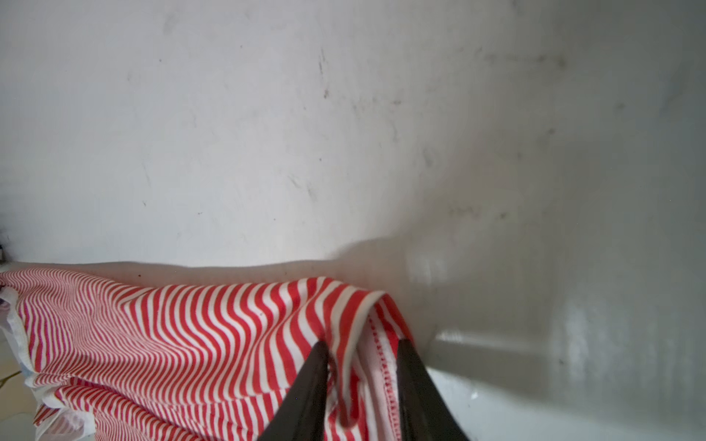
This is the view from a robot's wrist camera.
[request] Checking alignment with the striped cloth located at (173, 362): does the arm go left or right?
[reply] left
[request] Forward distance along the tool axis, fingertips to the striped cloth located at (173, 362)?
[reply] 45 millimeters
